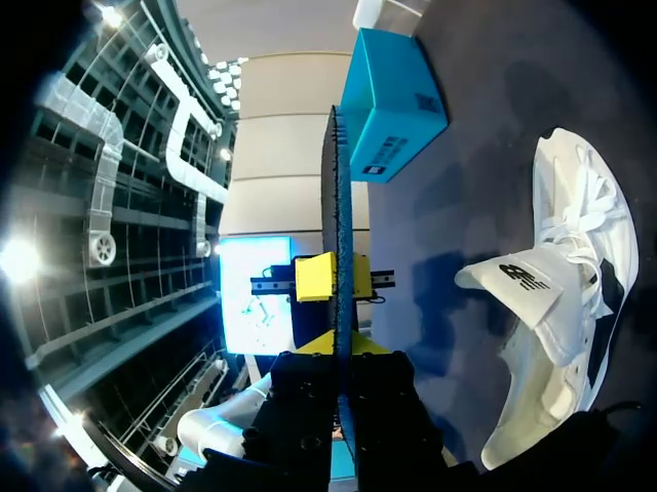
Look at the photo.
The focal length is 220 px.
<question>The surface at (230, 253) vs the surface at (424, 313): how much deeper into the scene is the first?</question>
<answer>The extra depth of the surface at (230, 253) over the surface at (424, 313) is 1215 mm.</answer>
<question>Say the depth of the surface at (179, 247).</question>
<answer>Looking through the camera, the surface at (179, 247) is about 4485 mm away.</answer>
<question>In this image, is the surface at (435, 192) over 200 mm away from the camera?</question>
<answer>Yep</answer>
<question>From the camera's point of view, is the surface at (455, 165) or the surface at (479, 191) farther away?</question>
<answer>As for the surface at (479, 191) and the surface at (455, 165), the farther away is the surface at (455, 165).</answer>
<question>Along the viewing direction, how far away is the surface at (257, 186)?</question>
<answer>The camera is separated from the surface at (257, 186) by 2005 mm.</answer>
